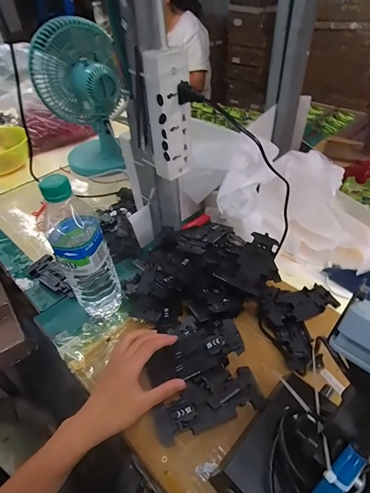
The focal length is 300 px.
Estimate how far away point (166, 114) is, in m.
0.400
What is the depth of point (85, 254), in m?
0.377
